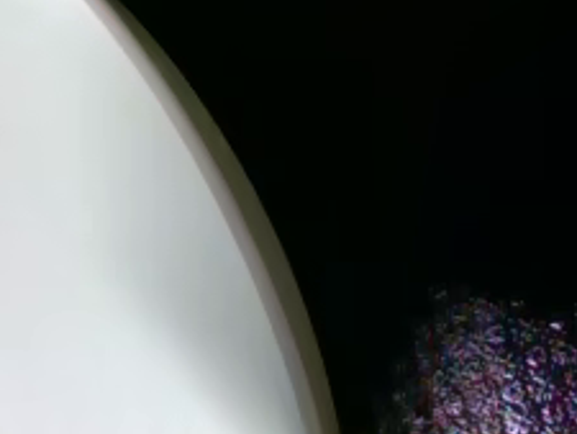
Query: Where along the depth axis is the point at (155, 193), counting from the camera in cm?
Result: 11.2 centimetres
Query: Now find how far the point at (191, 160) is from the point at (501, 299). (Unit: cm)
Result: 4.9 centimetres
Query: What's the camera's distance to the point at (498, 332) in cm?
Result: 12.1 centimetres
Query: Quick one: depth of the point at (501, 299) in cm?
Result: 12.0 centimetres
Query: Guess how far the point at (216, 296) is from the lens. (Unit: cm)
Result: 11.1 centimetres
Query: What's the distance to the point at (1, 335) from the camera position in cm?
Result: 12.6 centimetres
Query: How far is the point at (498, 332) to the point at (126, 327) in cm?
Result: 5.4 centimetres
